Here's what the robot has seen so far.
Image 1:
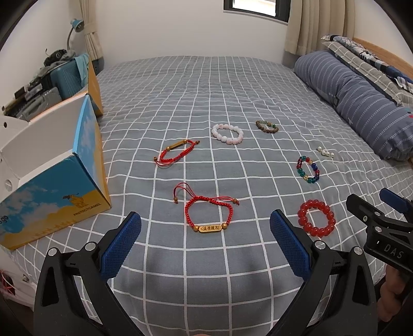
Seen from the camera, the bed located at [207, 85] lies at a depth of 61.1cm.
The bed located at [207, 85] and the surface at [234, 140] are 42.7cm apart.
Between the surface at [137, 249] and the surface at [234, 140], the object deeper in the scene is the surface at [234, 140].
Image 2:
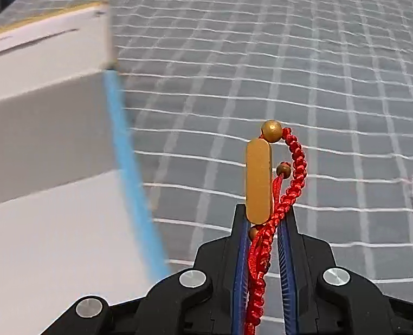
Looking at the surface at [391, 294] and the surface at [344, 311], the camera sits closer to the surface at [344, 311].
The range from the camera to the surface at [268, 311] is 23.7cm.
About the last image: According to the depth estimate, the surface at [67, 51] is 43.5cm from the camera.
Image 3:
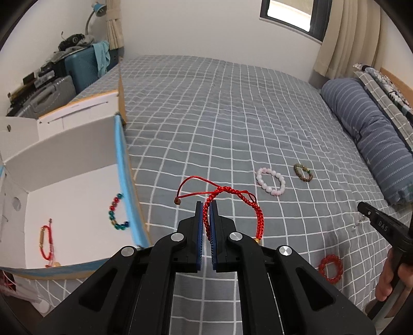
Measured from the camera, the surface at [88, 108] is 37.0cm away.
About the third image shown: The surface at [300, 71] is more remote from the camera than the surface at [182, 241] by 77.9cm.
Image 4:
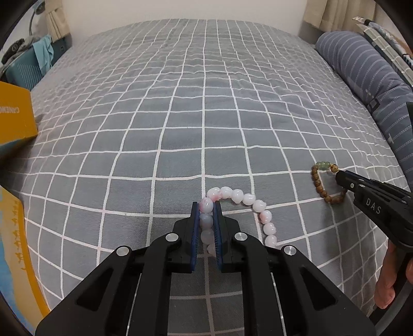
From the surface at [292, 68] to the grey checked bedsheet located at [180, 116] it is 42.4cm.
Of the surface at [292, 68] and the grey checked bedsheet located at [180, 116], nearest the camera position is the grey checked bedsheet located at [180, 116].
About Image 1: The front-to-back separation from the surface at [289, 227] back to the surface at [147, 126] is 27.8cm.
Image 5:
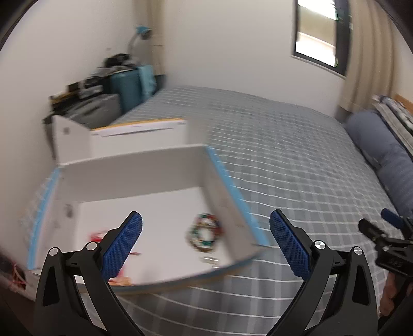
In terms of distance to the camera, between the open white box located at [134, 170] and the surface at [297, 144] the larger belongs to the surface at [297, 144].
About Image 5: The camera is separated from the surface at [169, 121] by 51.6cm.
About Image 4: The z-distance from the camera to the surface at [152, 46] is 40.5cm.
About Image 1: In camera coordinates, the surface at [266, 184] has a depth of 24.5cm.
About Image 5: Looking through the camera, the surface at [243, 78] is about 100.4cm away.
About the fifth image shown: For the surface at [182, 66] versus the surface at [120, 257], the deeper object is the surface at [182, 66].
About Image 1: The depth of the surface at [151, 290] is 13.6cm.
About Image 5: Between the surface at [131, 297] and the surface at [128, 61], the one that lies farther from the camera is the surface at [128, 61].
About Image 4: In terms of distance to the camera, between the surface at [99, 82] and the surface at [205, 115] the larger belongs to the surface at [99, 82].
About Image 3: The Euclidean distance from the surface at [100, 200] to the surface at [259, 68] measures 110.4cm.
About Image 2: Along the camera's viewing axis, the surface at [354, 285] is 7.1cm out.
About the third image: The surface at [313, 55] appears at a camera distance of 71.5cm.
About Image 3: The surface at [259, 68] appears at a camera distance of 86.0cm.
